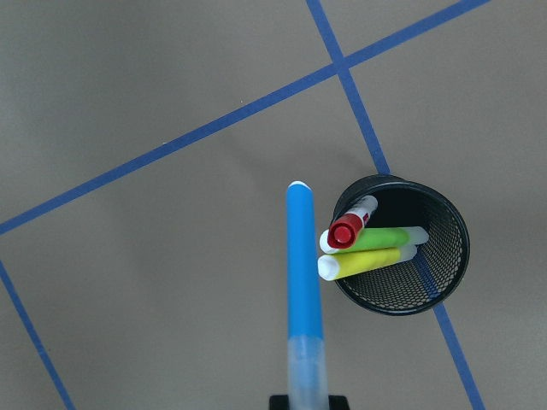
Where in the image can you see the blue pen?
(305,281)

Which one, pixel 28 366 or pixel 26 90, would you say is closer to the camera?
pixel 26 90

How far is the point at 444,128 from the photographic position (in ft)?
1.081

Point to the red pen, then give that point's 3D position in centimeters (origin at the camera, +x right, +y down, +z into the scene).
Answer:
[347,230], at (3.9, 1.4, 20.8)

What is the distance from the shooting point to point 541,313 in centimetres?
34.0

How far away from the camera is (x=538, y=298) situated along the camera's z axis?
0.338m

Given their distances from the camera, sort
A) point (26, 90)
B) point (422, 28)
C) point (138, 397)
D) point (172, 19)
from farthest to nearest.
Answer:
point (138, 397)
point (26, 90)
point (172, 19)
point (422, 28)

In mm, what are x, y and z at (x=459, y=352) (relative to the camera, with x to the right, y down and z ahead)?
(168, 135, 356)

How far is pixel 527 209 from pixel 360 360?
199mm

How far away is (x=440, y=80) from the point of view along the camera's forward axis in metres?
0.324

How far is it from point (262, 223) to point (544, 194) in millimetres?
239

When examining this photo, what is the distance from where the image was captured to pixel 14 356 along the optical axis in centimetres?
43.1

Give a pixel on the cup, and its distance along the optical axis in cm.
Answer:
(411, 294), 28.1 cm

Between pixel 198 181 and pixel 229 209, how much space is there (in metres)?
0.039

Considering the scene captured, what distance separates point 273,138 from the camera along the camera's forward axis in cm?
35.3

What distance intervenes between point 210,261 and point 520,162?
0.932 feet

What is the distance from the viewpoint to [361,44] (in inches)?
12.97

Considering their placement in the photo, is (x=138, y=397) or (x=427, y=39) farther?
(x=138, y=397)

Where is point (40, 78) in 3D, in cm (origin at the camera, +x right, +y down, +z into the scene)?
(-22.4, -12.0, 37.7)

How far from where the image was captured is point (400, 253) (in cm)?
30.9
